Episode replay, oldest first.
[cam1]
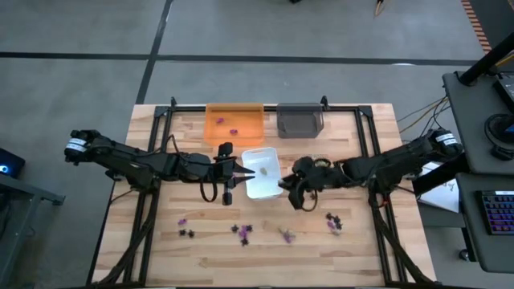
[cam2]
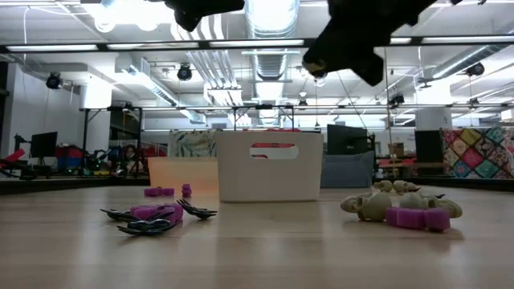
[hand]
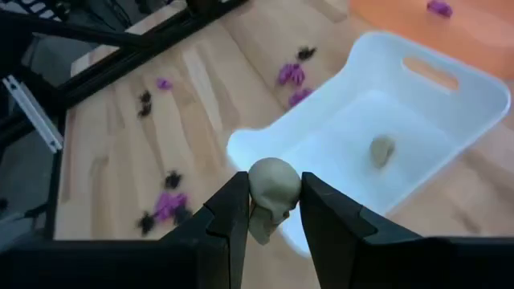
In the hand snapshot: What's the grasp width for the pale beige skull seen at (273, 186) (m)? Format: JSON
{"estimate_m": 0.017}
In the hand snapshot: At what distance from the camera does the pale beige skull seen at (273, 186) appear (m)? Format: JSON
{"estimate_m": 0.097}
